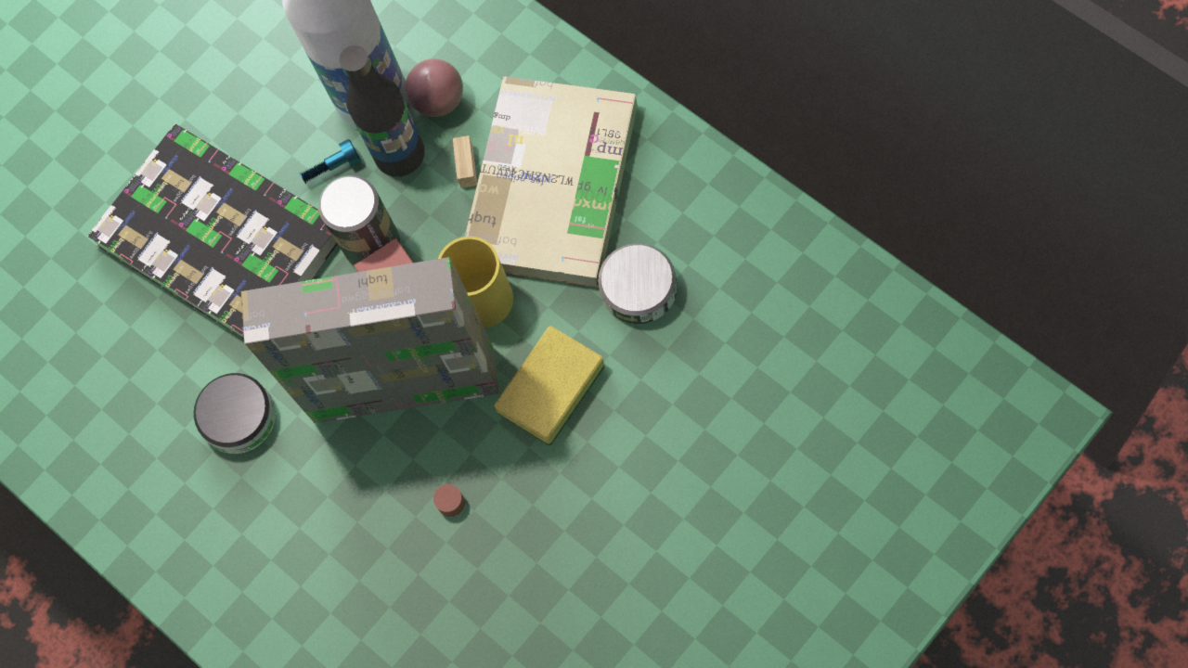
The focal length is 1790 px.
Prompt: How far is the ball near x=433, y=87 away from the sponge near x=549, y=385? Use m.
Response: 0.37

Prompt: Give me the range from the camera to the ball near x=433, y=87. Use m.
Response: 2.03

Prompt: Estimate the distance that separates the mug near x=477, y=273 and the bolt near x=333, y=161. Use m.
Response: 0.22

